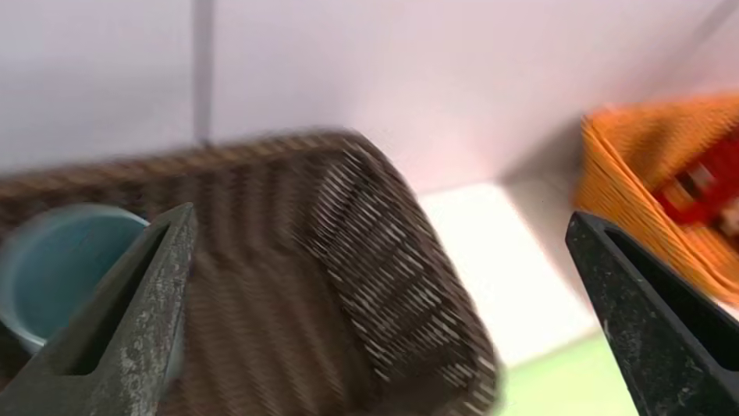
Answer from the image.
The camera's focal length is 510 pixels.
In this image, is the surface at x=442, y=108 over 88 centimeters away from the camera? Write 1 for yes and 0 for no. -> 0
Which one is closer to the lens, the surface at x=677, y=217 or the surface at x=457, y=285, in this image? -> The surface at x=457, y=285
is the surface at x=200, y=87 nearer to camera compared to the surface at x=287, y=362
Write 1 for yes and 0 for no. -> 1
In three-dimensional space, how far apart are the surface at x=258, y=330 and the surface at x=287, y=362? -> Around 3.0 centimeters
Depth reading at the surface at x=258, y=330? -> Around 33.7 centimeters
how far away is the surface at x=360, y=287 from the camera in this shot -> Around 34.7 centimeters
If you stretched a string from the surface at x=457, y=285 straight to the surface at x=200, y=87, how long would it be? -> Around 17.8 centimeters
